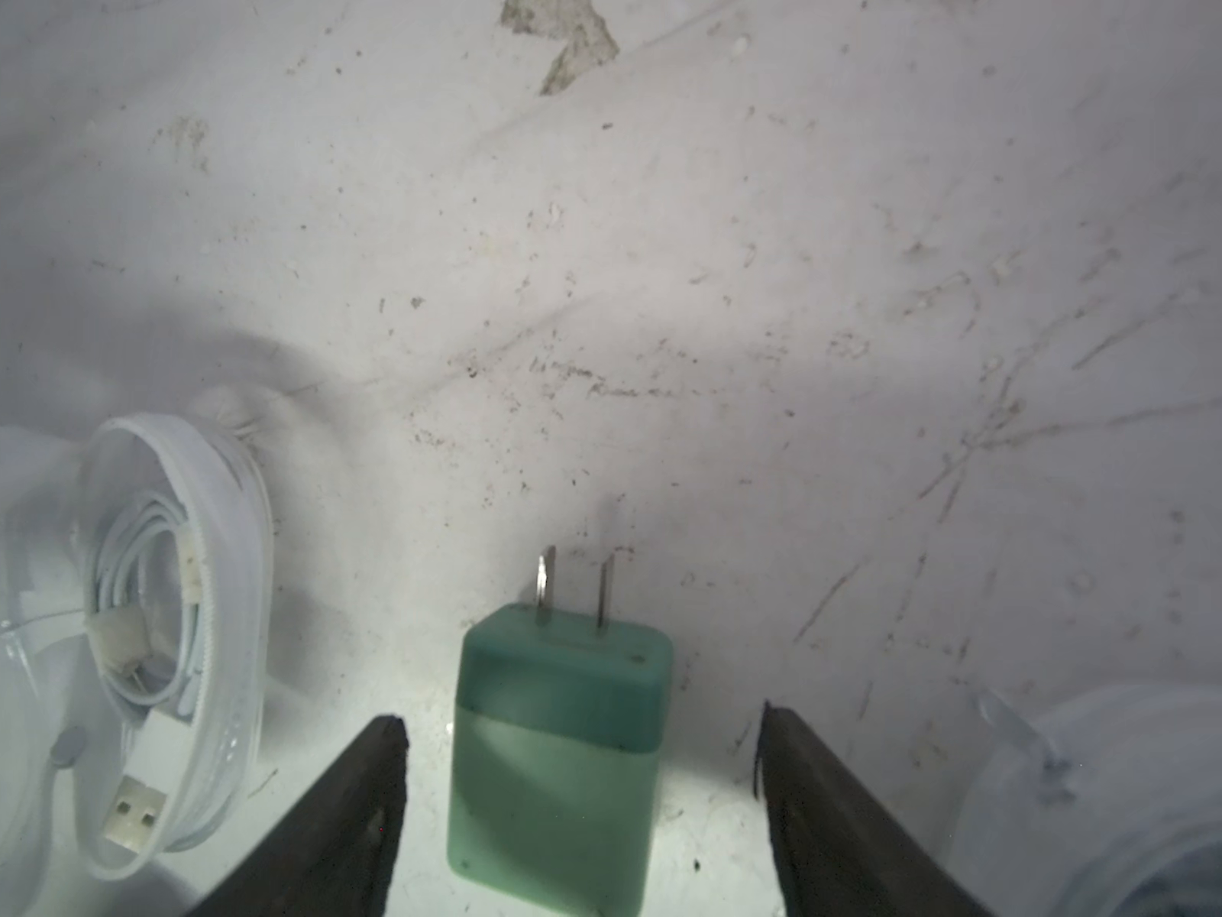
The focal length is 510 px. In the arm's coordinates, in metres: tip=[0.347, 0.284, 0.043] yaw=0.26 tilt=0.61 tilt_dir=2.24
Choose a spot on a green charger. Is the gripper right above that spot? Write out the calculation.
Green charger: at (560, 746)
Going straight down, the gripper lands at: (583, 736)
Gap right in the picture ≈ -0.004 m
Gap up in the picture ≈ -0.002 m
Picture right, in the arm's axes = (cos(yaw), sin(yaw)) = (cos(0.26), sin(0.26)) = (0.966, 0.257)
Picture up, in the arm's axes = (-sin(yaw), cos(yaw)) = (-0.257, 0.966)
Move = gap right * picture right + gap up * picture up = -0.004 * (0.966, 0.257) + (-0.002) * (-0.257, 0.966) = (-0.003, -0.003) m
New position = tip + move = (0.347, 0.284) + (-0.003, -0.003) = (0.344, 0.281) m
Distance to move = sqrt((-0.003)^2 + (-0.003)^2) = 0.004 m
Lined up (within 0.02 m)? 0.004 < 0.02, so yes
